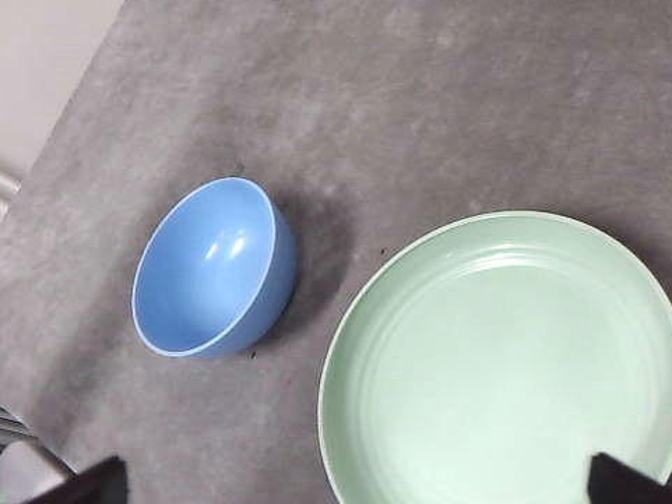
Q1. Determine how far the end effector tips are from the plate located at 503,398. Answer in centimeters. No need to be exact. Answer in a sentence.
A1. Distance from the claw tips to the plate located at 503,398 is estimated at 23 centimeters.

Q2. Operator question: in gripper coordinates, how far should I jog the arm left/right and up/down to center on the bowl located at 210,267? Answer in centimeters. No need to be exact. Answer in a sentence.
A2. To center the bowl located at 210,267 on the tool axis, the gripper moves 12 centimeters left and 7 centimeters down.

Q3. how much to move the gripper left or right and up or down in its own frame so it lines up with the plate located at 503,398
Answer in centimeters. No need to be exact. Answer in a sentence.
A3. The in-plane displacement from the gripper axis to the plate located at 503,398 amounts to 8 centimeters right and 9 centimeters down.

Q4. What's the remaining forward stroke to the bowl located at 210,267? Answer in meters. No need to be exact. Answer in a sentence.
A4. Depth-wise, along the approach, the bowl located at 210,267 lies in front of the fingers by 0.38 meters.

